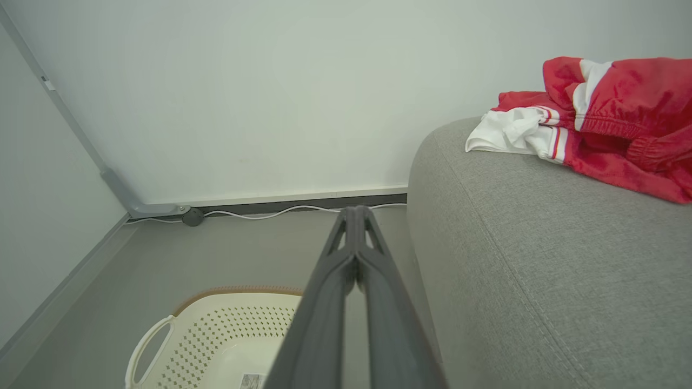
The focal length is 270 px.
Q: Pixel (628, 182) is how far from the camera? Give it in cm.
A: 24.3 cm.
Q: From where this photo was taken, how far away is pixel (292, 280)? Give it in cm.
A: 59.4 cm.
Q: Tell me: pixel (591, 136) or pixel (219, 346), which is nearer the camera?
A: Pixel (591, 136).
Q: What's the distance from my viewpoint to pixel (439, 190)? Give it in cm.
A: 37.0 cm.
Q: how far away is pixel (167, 199) from the camera in this shot
Give it in cm.
A: 78.2 cm.
Q: What distance separates pixel (628, 182) from pixel (219, 346)? Give it in cm.
A: 60.8 cm.
